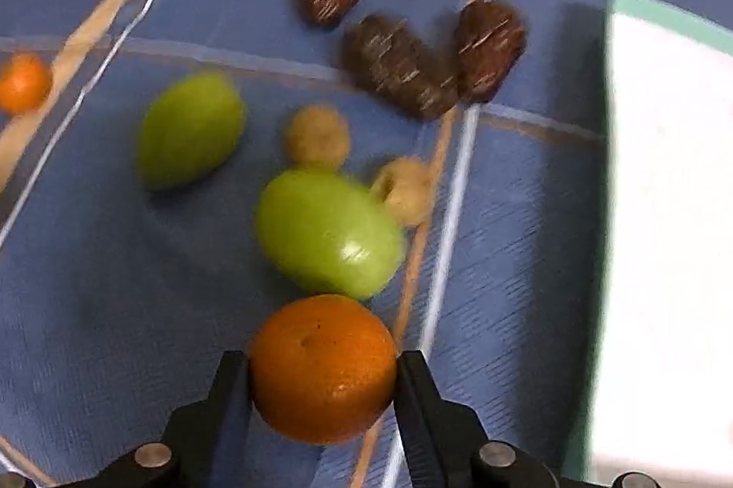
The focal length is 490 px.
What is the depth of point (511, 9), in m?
0.190
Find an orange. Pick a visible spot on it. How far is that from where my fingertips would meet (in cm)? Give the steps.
Where the fingertips would meet: at (322, 373), depth ≈ 12.9 cm
Orange: at (322, 358), depth ≈ 10.8 cm
Forward = object depth - fingertip depth = 10.8 - 12.9 = -2.1 cm
Right of the fingertips ≈ 0.0 cm
Down from the fingertips ≈ -1.0 cm
Straight-line distance = sqrt(forward^2 + right^2 + down^2) = sqrt((-2.1)^2 + 0.0^2 + (-1.0)^2) = 2.3 cm
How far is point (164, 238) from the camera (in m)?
0.188
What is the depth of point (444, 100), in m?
0.186
